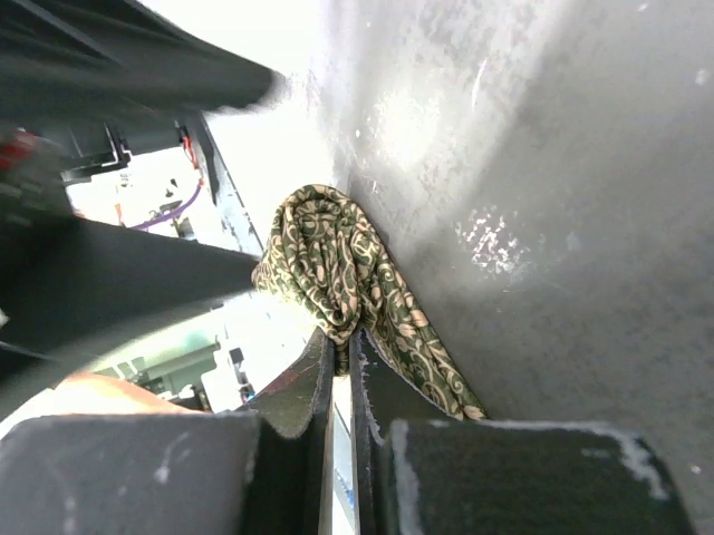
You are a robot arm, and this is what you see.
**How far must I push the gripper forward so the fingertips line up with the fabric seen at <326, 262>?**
around 0.8 cm

